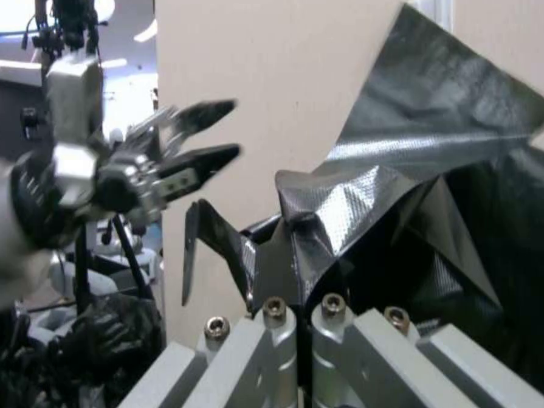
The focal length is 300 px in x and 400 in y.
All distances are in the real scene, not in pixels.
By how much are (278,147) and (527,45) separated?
0.289 metres

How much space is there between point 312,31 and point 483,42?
196 mm

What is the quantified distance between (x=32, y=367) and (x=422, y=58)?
3.303 feet

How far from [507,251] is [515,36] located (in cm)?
14.6

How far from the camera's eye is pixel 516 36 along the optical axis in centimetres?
26.5

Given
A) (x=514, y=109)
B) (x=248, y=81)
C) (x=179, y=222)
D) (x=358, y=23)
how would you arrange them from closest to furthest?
(x=514, y=109) → (x=358, y=23) → (x=248, y=81) → (x=179, y=222)

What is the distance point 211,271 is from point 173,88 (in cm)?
30.6

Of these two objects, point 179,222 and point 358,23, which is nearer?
point 358,23

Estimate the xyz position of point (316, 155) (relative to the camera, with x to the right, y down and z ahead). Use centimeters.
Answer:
(6.1, -4.9, 40.6)

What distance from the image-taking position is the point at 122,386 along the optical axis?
2.627 ft

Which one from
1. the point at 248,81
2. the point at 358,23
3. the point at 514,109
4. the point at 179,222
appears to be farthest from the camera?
the point at 179,222

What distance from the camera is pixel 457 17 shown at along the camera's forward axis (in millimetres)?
290

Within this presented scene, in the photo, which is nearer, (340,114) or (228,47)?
(340,114)

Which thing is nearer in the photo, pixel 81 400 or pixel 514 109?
pixel 514 109

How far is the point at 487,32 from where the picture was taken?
277 millimetres

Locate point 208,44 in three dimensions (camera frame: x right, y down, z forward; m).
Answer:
(-0.117, -0.222, 0.545)

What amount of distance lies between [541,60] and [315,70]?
0.752 ft

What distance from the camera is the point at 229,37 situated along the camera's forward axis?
1.658ft

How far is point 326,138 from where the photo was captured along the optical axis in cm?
39.5

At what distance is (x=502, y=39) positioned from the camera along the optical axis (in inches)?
10.68

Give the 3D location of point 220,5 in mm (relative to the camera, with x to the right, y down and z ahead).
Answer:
(-91, -261, 517)

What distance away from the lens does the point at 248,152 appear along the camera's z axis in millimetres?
492

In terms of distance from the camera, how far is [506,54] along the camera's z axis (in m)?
0.270
